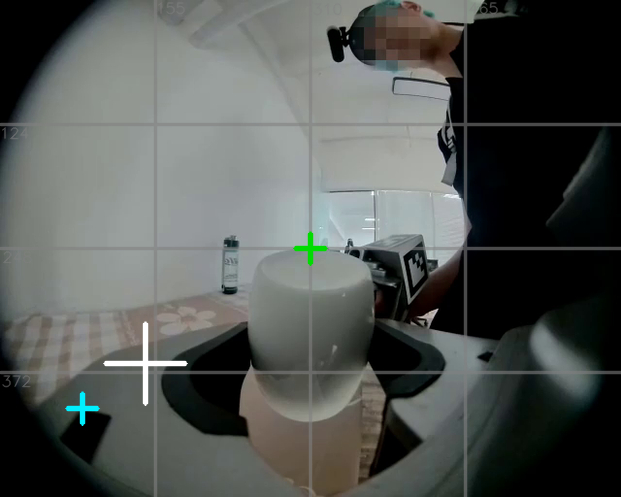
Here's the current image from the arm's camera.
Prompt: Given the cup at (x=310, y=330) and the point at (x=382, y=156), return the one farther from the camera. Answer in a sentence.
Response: Of the cup at (x=310, y=330) and the point at (x=382, y=156), the one farther from the camera is the point at (x=382, y=156).

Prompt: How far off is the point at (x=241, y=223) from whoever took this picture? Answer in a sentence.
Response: In camera coordinates, the point at (x=241, y=223) has a depth of 0.72m.

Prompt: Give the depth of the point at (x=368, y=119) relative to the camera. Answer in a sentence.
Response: In this image, the depth of the point at (x=368, y=119) is roughly 1.72m.

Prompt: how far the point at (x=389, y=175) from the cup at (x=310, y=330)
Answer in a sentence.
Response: Going straight from the point at (x=389, y=175) to the cup at (x=310, y=330) covers 2.70m.

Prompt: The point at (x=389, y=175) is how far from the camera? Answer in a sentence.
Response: In this image, the depth of the point at (x=389, y=175) is roughly 2.08m.

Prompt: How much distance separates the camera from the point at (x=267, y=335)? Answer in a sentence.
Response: The distance from the camera to the point at (x=267, y=335) is 0.07m.

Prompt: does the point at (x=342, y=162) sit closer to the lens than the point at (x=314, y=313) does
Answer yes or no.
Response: no

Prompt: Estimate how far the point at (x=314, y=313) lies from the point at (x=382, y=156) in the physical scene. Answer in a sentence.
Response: Taking depth into account, the point at (x=382, y=156) and the point at (x=314, y=313) are 2.78m apart.

